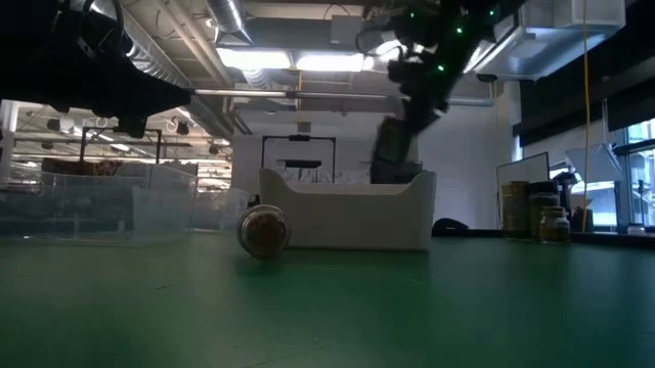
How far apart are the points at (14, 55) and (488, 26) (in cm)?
59.0
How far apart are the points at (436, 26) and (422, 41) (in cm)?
3.0
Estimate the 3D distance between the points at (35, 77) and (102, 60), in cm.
6.9
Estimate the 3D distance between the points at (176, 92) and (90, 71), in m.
0.082
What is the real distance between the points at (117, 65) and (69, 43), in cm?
5.9
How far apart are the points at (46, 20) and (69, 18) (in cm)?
11.5
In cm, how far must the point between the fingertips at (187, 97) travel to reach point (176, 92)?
1.4
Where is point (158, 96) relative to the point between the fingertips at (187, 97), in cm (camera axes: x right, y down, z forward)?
-2.5, 0.4, -2.0
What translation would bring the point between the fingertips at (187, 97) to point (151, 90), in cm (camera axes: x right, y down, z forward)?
-3.1, -0.3, -2.1
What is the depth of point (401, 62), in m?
0.532
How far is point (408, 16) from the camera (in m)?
0.544
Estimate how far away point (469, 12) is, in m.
0.518
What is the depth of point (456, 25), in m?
0.507
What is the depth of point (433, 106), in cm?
47.7
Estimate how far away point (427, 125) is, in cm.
58.6
